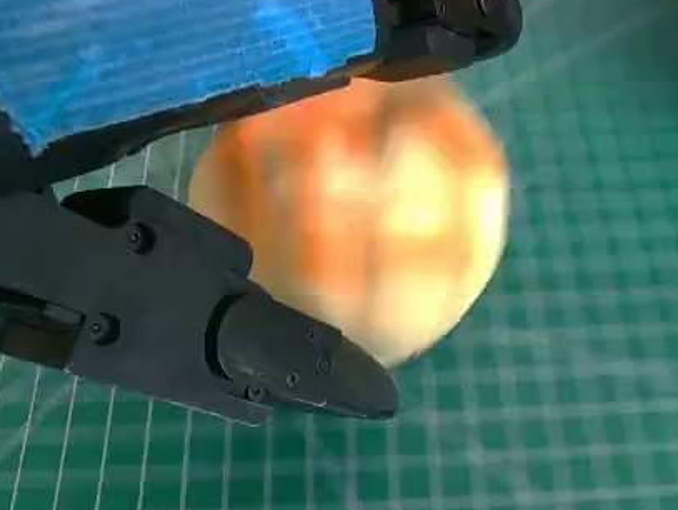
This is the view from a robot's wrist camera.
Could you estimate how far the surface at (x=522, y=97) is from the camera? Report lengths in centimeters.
approximately 19.9 cm
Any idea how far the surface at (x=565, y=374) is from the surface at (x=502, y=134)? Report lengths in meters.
approximately 0.075 m
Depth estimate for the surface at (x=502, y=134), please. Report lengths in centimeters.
approximately 19.3 cm
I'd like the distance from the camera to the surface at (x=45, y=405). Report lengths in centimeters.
approximately 16.3 cm
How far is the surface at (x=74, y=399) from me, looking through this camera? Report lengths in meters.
approximately 0.165 m
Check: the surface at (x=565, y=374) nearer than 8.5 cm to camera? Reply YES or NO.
NO
